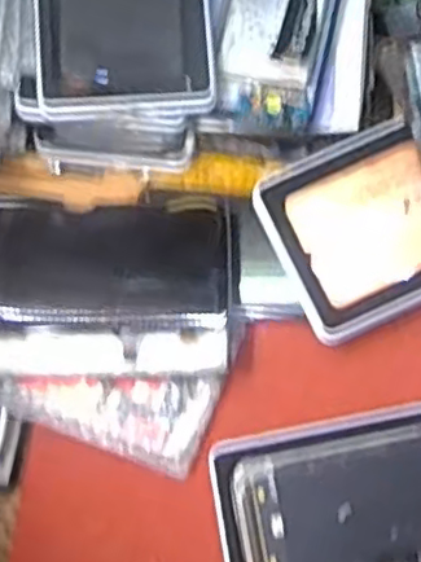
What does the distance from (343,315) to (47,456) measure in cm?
18.7

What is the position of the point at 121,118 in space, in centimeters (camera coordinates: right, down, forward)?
(-5.1, -9.5, 47.4)

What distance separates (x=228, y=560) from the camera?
0.437m

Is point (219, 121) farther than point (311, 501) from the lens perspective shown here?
Yes

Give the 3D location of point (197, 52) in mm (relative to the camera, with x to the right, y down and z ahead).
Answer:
(-7, -134, 472)

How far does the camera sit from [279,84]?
18.57 inches

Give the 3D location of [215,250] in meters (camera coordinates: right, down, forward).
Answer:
(0.004, -0.018, 0.467)

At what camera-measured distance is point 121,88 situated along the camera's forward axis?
0.475 meters

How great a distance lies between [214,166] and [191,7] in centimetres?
9.9

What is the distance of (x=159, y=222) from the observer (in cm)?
47.5

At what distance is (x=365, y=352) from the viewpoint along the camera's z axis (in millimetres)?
469

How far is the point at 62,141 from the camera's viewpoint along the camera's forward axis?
52.5 centimetres

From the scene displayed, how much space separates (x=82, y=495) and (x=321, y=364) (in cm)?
15.5

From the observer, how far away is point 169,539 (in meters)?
0.453

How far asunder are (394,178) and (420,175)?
0.015 metres

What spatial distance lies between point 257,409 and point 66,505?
0.392 feet

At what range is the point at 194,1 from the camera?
0.478 m

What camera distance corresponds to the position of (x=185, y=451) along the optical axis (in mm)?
459

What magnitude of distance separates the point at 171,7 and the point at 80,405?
0.240 meters
